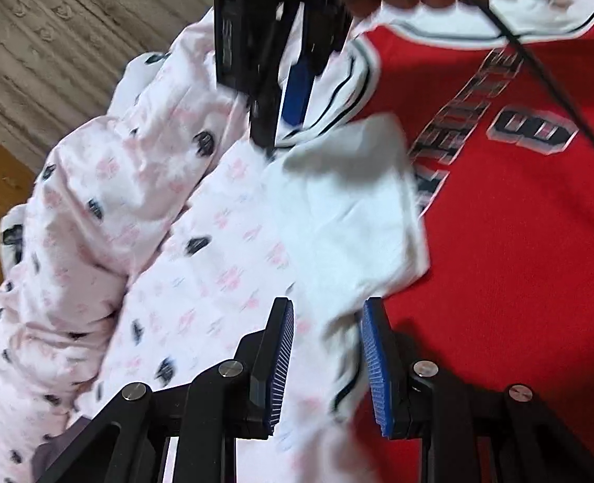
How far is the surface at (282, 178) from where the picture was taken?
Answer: 0.240 meters
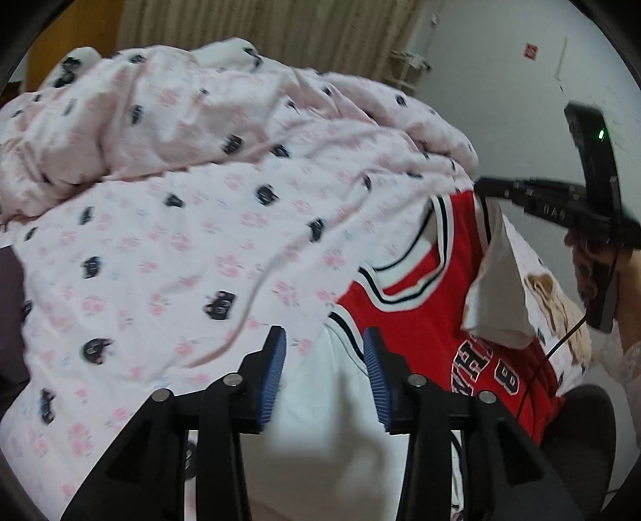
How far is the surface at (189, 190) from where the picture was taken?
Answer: 0.274 meters
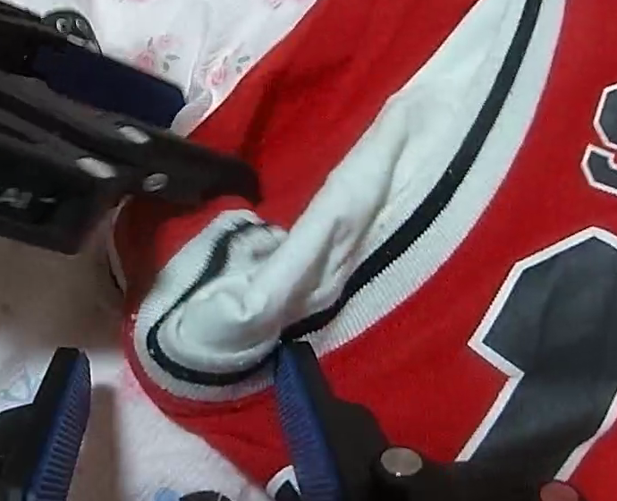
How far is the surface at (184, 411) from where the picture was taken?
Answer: 0.119 meters
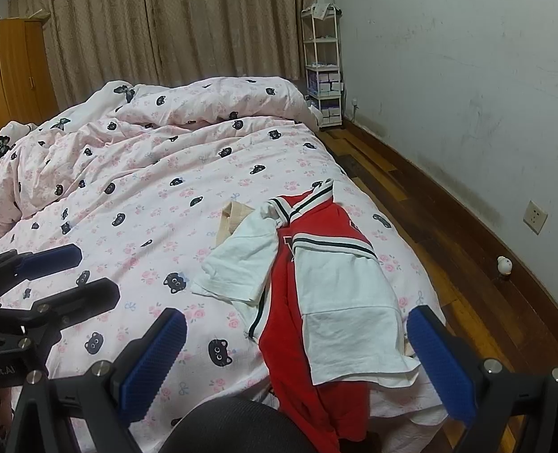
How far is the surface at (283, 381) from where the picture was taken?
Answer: 0.250 meters
